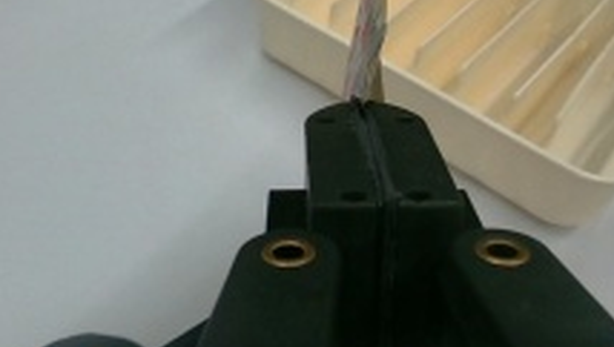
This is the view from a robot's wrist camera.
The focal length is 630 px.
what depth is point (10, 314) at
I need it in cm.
26.7cm
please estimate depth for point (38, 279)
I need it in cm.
27.8cm
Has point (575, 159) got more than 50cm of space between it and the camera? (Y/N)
N
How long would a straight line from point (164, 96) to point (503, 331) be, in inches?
12.3in
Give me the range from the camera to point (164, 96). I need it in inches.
13.9in
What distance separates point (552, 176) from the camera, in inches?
10.9in
